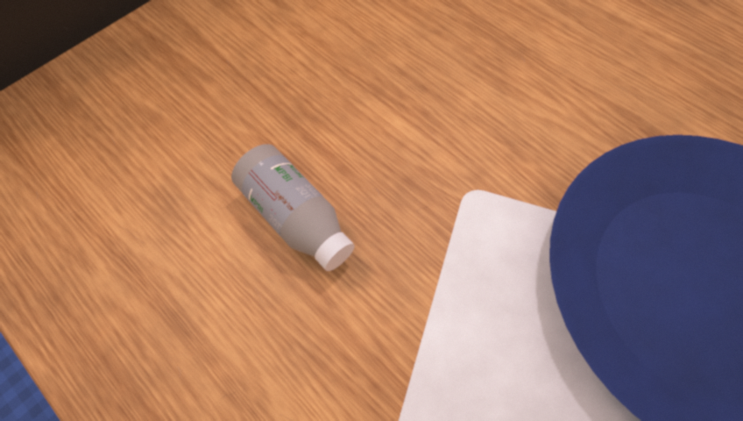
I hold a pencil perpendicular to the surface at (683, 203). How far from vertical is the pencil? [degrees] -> 0
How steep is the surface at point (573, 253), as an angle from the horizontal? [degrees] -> 27
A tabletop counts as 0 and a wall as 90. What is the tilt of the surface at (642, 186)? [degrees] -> 27
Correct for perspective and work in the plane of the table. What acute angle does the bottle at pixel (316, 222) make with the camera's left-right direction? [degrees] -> 48
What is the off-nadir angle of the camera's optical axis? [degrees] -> 26
